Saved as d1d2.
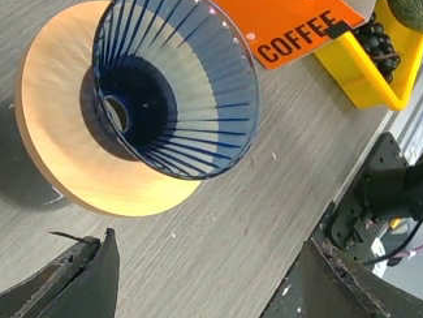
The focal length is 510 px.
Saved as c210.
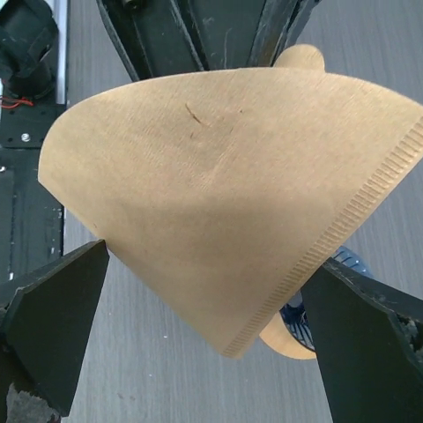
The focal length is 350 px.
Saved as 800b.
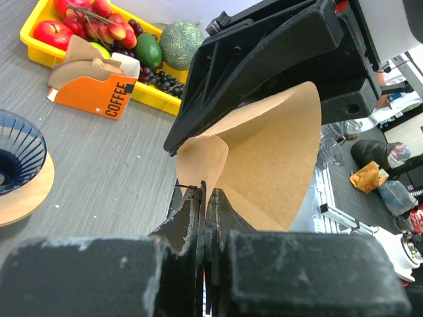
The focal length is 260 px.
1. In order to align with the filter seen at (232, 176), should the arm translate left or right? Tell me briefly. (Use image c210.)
Looks like right.
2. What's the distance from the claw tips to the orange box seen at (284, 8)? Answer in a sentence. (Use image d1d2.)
I estimate 38.7cm.
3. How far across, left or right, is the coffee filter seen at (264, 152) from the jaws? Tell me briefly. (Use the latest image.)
Close to 3.5cm to the right.
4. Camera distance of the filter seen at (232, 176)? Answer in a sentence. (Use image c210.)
It's 11.1cm away.
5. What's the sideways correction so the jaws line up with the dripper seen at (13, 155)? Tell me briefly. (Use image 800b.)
Should be 22.2cm to the left.
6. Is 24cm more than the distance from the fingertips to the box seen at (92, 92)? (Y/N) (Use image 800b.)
N
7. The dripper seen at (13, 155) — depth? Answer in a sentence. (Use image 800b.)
That's 29.2cm.
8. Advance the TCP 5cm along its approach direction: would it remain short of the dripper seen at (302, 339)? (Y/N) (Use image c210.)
N
